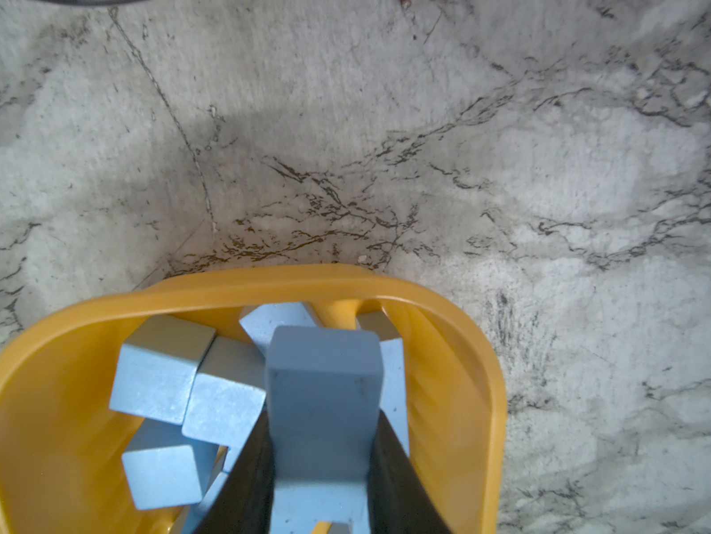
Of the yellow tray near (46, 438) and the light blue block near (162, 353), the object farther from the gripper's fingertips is the yellow tray.
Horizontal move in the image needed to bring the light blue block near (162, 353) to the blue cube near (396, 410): right.
